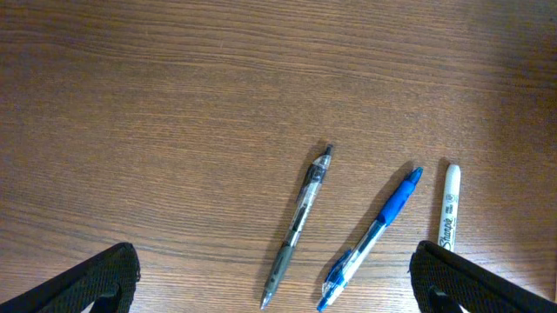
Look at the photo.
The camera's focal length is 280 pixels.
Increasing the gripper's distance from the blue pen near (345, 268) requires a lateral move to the left.
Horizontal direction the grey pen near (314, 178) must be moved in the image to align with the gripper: left.
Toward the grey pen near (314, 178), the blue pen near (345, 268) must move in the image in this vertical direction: up.
